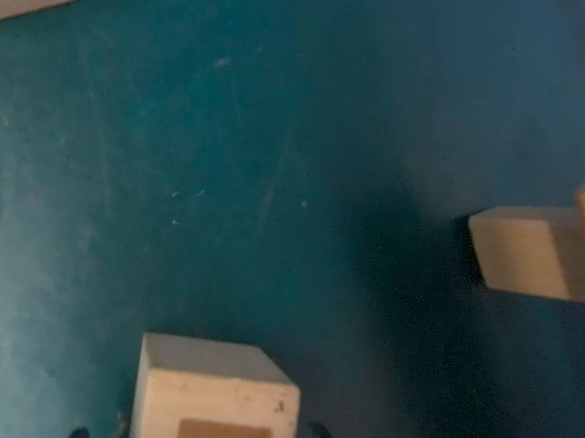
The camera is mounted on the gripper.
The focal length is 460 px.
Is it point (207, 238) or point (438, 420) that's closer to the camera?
Point (207, 238)
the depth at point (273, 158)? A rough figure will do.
13cm
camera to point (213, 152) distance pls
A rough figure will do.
12cm
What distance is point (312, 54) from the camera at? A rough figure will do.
13cm
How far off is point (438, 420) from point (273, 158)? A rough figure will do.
8cm
